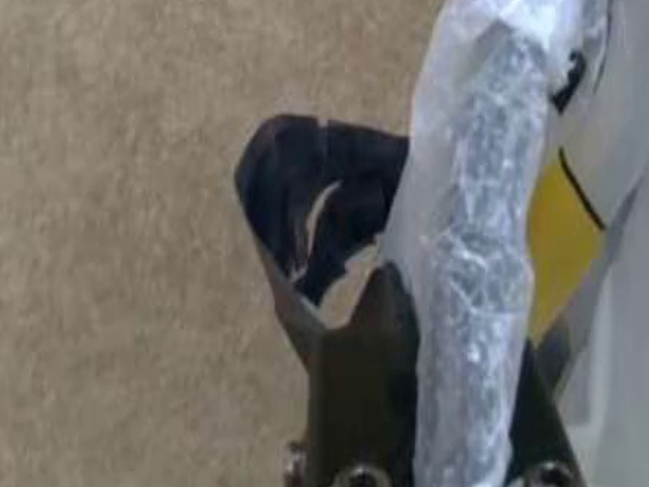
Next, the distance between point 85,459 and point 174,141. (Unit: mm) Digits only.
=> 172
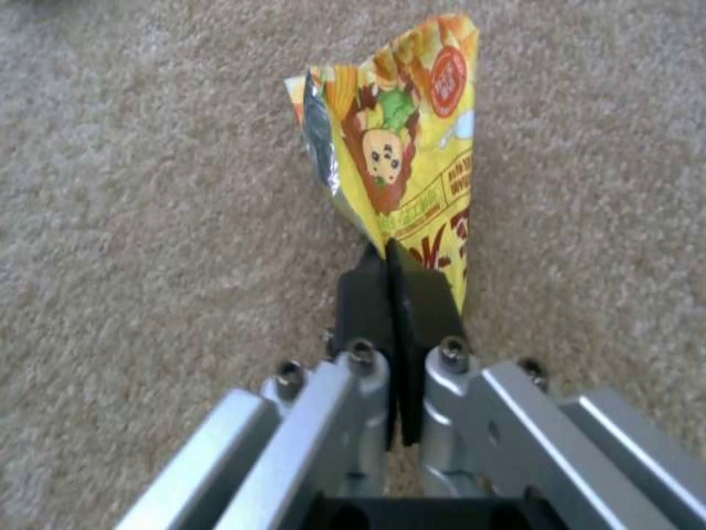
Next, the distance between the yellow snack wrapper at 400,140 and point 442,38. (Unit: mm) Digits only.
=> 33
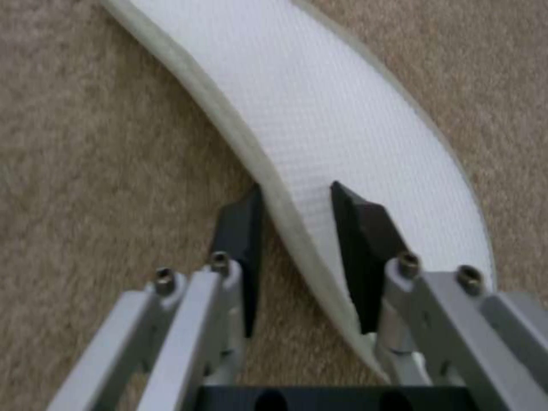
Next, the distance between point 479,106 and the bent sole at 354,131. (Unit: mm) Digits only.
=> 131
